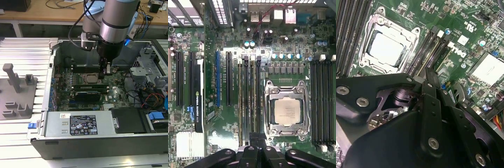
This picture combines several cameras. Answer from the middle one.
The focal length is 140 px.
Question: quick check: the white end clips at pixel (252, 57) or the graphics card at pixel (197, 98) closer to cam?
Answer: the graphics card

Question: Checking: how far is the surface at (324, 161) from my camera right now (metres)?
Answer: 0.095 metres

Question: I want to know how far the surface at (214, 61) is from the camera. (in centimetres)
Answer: 20.2 centimetres

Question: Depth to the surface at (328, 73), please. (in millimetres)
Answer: 241 millimetres

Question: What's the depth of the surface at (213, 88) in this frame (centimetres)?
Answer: 19.7 centimetres

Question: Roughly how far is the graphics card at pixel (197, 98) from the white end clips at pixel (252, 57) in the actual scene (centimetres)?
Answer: 10.5 centimetres

